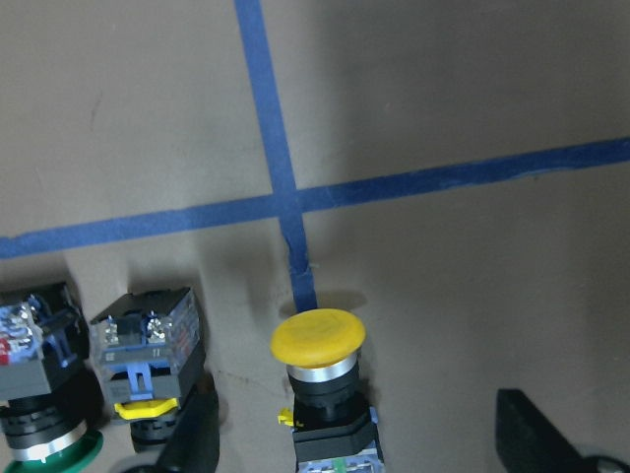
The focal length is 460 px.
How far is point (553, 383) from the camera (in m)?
0.211
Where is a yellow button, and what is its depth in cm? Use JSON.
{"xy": [316, 339], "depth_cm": 17.6}
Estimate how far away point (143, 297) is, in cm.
19.2
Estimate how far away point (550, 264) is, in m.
0.199
